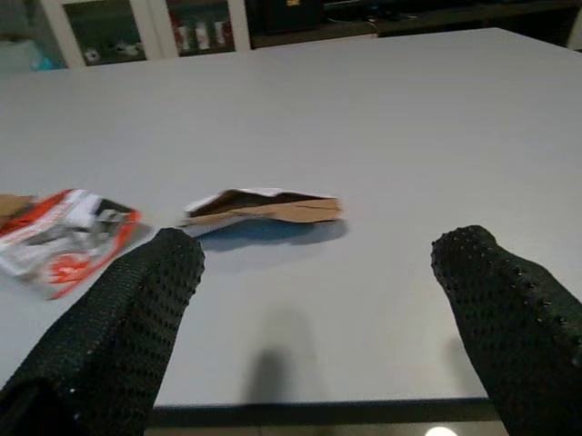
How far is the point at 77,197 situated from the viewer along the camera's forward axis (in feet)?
0.742

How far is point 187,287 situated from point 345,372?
0.074 metres

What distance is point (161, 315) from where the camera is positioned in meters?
0.077

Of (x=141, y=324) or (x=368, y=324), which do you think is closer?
(x=141, y=324)

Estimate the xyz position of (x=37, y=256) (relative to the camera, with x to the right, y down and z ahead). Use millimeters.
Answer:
(-133, 21, 193)

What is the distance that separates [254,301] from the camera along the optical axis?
0.169 m

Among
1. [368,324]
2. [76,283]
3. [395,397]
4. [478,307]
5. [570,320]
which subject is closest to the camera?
[570,320]

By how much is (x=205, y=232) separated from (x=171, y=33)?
1.345 meters

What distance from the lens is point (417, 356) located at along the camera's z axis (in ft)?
0.444

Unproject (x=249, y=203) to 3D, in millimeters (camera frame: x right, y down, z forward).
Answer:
(-22, -8, 201)

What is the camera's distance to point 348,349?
5.61 inches

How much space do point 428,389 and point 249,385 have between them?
0.208 ft

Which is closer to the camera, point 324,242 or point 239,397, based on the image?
point 239,397

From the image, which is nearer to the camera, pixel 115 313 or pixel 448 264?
pixel 115 313

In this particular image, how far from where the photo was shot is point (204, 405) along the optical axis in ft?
0.433

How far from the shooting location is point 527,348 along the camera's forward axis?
0.066m

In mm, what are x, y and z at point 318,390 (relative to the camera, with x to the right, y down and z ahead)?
(10, 62, 131)

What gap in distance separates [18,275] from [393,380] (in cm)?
18.4

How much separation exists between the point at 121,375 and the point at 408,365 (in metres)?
0.104

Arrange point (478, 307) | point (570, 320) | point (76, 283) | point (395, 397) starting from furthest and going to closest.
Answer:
point (76, 283) → point (395, 397) → point (478, 307) → point (570, 320)

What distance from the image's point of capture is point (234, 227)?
0.704ft

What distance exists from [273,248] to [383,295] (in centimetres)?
6.3

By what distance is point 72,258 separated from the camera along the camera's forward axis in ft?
0.634
